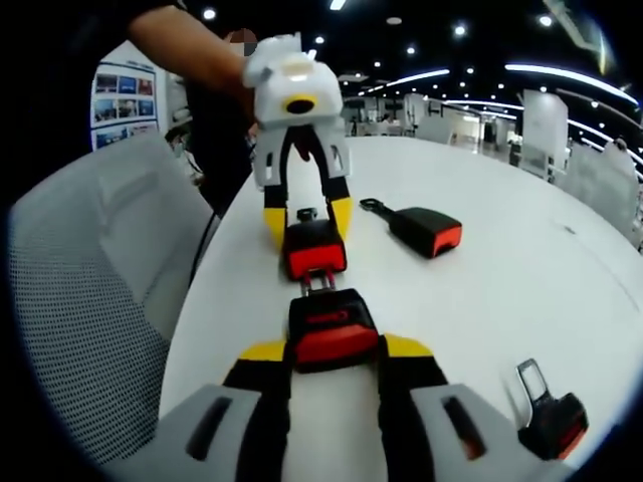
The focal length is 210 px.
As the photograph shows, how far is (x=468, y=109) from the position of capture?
13.053 ft

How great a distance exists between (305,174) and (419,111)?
6.23 metres

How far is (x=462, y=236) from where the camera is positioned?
21.6cm

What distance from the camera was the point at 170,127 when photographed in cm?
144.2

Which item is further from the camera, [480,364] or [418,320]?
[418,320]

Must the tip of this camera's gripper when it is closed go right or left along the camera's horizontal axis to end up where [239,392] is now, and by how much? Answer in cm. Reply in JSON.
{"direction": "left", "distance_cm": 3.5}

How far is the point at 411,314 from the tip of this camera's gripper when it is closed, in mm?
58

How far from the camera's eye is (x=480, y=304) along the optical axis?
133 millimetres

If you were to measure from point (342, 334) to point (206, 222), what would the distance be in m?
0.26

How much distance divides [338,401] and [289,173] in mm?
515

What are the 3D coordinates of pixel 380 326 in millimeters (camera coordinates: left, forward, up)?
(-34, 132, -52)

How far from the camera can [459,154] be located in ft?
2.65

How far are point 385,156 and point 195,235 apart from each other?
0.63m

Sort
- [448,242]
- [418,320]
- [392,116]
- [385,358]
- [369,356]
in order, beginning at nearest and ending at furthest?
[385,358]
[369,356]
[418,320]
[448,242]
[392,116]

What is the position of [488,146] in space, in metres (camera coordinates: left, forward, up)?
(-4.275, 3.985, 2.720)

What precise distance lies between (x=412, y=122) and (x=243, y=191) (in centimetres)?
624.3

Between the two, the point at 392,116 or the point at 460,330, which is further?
the point at 392,116

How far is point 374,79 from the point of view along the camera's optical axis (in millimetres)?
4579

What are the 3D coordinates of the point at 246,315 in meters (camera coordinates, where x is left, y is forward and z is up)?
(0.061, 0.146, -0.051)

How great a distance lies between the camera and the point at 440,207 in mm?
287

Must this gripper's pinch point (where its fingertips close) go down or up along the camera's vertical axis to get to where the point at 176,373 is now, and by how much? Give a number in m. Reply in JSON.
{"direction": "down", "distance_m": 0.024}

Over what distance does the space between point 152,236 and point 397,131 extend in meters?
5.49

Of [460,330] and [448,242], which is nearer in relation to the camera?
[460,330]

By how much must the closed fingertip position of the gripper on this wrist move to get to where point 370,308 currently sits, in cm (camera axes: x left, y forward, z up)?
(-2.6, 2.1, 1.8)

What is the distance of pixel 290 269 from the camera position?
6.70 inches

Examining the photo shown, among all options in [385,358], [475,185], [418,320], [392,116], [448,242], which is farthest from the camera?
[392,116]

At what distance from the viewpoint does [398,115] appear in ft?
16.48
